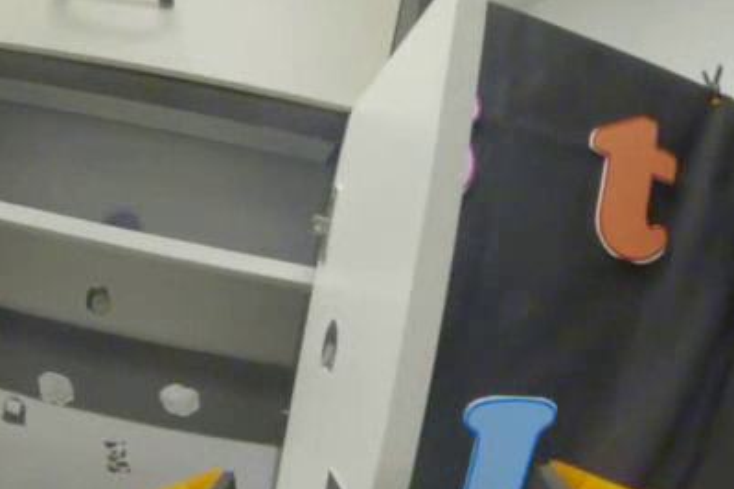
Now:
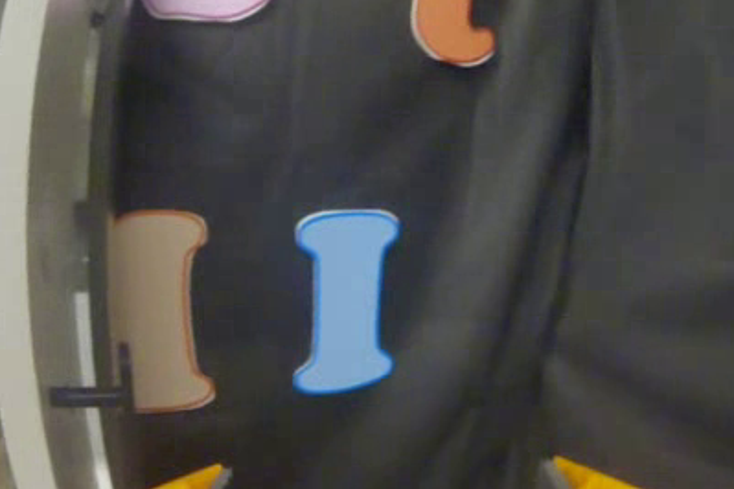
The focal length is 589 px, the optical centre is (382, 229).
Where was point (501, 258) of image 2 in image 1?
[645, 445]
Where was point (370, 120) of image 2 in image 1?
[548, 309]
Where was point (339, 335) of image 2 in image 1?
out of view
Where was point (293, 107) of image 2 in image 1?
[479, 291]
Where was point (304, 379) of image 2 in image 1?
out of view
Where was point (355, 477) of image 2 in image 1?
out of view
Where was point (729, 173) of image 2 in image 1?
out of view
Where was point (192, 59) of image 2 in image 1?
hidden
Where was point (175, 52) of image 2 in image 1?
hidden
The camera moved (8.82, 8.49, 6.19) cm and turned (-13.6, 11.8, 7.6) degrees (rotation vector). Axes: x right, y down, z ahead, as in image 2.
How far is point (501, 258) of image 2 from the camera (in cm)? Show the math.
In image 1: (645, 445)
Lens distortion: too large to triangulate
Estimated depth ≈ 90.7 cm
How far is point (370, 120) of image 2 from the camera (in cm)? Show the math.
In image 1: (548, 309)
Lens distortion: too large to triangulate
Estimated depth ≈ 84.4 cm
